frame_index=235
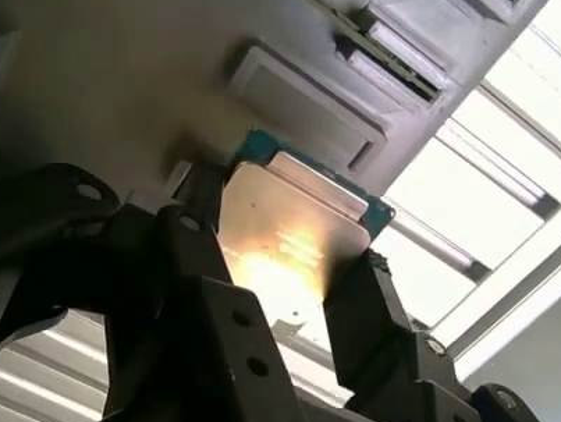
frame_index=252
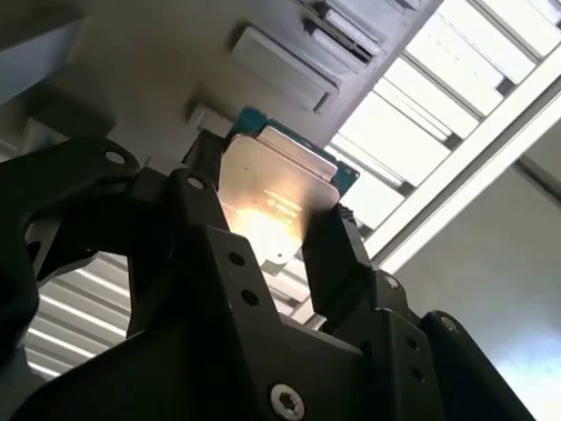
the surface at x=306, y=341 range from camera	8.6 centimeters
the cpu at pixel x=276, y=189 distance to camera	13.9 centimeters
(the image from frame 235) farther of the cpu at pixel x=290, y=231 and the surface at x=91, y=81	the surface at x=91, y=81
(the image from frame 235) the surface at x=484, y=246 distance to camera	24.1 centimeters
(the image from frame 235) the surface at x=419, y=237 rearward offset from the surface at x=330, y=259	9.0 centimeters
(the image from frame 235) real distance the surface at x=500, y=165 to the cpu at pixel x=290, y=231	12.1 centimeters
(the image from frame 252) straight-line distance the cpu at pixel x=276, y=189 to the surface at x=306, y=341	6.2 centimeters
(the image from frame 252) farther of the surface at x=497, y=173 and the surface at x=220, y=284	the surface at x=497, y=173
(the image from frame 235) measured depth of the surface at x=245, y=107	20.1 centimeters
